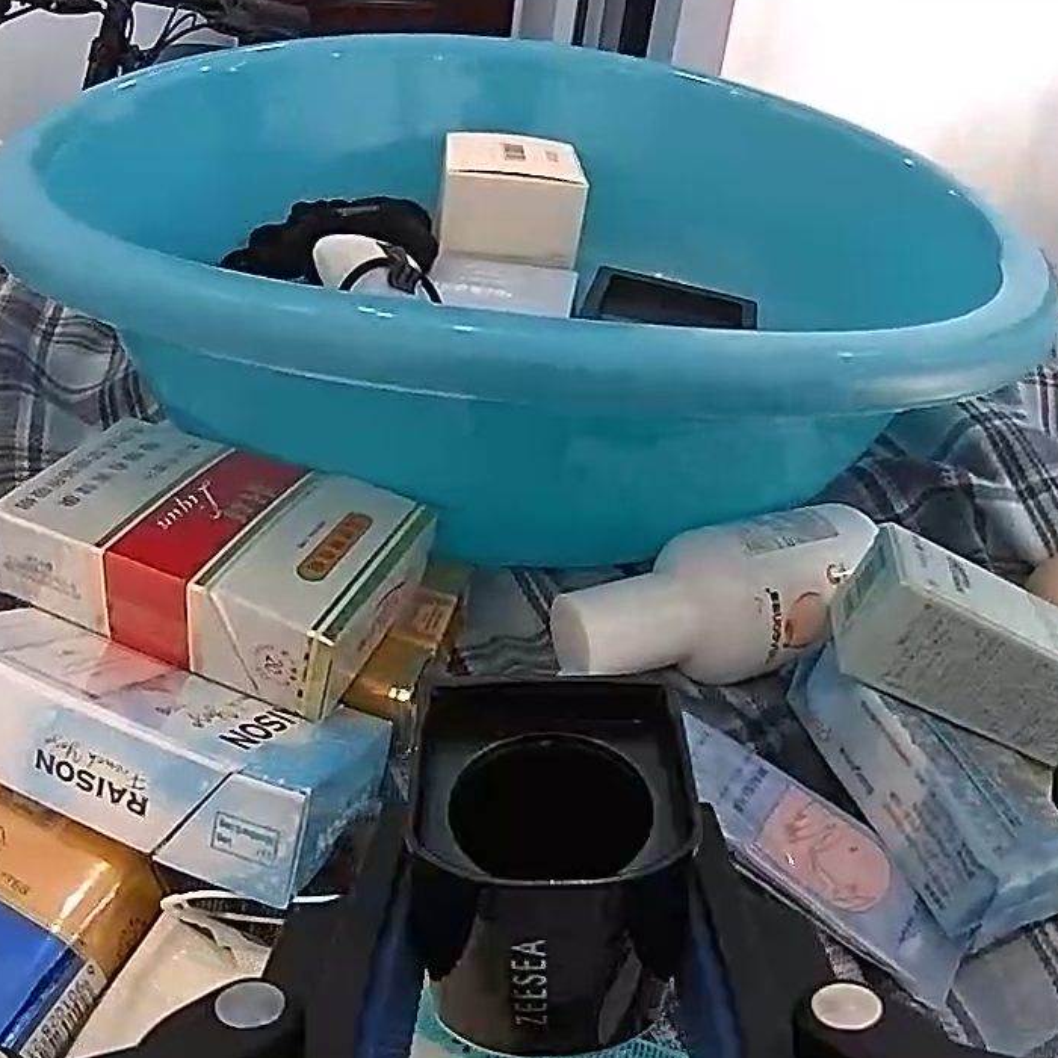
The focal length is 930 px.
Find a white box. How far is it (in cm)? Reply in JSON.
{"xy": [508, 192], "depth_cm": 34.8}
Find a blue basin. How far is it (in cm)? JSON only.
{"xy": [514, 321], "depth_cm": 15.5}
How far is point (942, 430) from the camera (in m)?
0.300
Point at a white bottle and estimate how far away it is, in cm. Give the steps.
Pixel: (714, 591)
Edges: (703, 530), (734, 682)
Apparent size = sqrt((734 - 703)^2 + (682 - 530)^2) = 155 px
Physical size: about 3.7 cm
Distance from the camera = focal length * physical size / apparent size = 930 * 3.7 / 155 = 22.2 cm
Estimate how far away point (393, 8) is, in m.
3.450
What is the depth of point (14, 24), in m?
1.240
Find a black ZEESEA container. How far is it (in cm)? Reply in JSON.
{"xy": [550, 854], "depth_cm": 11.3}
